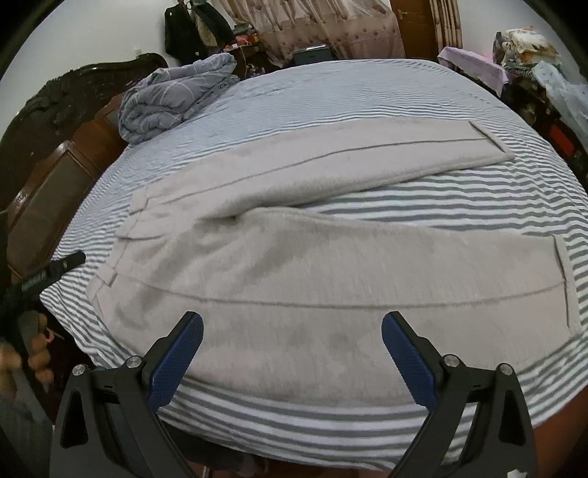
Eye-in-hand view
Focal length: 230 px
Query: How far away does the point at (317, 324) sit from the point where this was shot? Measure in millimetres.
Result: Roughly 216 mm
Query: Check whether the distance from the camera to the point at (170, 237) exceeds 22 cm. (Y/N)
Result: Y
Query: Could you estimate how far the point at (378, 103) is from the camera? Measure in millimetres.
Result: Roughly 471 mm
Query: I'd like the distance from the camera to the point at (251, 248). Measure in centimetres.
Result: Roughly 28.3 cm
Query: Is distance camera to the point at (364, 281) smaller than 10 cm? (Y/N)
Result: N
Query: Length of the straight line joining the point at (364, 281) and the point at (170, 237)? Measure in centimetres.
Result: Roughly 29.6 cm
